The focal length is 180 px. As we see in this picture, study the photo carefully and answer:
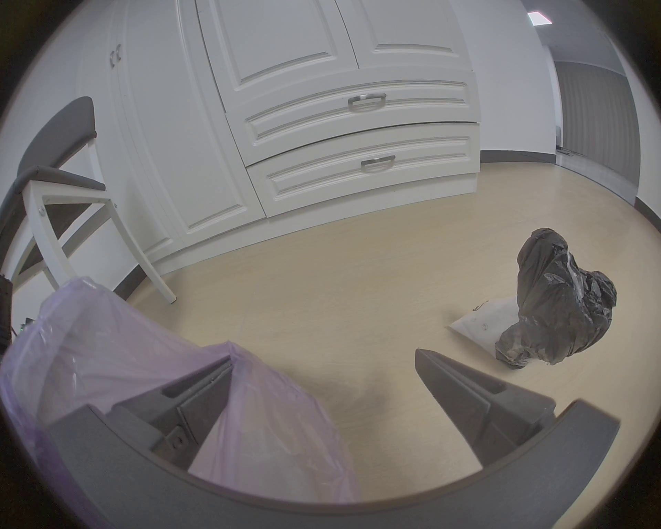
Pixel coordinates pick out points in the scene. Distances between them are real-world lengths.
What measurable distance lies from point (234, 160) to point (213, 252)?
38.7 centimetres

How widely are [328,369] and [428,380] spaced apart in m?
0.178

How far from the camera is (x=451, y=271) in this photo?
0.300 m

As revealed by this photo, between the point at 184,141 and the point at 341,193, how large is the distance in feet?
1.824

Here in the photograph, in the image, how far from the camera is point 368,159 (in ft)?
1.605

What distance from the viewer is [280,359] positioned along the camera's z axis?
0.253 metres

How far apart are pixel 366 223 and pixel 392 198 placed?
0.143m

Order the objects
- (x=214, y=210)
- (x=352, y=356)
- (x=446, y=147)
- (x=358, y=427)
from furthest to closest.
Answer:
(x=214, y=210) → (x=446, y=147) → (x=352, y=356) → (x=358, y=427)

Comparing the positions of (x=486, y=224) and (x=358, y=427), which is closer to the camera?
(x=358, y=427)

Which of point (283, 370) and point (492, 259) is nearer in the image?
point (283, 370)

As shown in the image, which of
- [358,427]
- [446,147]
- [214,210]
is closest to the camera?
[358,427]

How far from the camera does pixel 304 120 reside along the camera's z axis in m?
0.411

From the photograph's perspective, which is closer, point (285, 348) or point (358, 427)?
point (358, 427)

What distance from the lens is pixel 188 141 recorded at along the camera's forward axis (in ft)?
1.316

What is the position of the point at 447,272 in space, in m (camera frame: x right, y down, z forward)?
(0.220, 0.015, 0.300)

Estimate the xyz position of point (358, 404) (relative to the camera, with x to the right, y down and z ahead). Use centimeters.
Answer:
(3.3, 16.5, 17.8)

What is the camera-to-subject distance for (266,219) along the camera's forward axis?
23.58 inches

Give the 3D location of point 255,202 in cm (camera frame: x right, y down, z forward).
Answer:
(-25.1, -20.9, 55.2)

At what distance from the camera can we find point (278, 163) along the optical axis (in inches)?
19.08

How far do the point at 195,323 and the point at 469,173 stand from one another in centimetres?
97.6

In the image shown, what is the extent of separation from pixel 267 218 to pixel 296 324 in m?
0.430

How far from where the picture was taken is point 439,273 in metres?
0.305

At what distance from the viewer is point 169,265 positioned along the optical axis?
0.683 meters
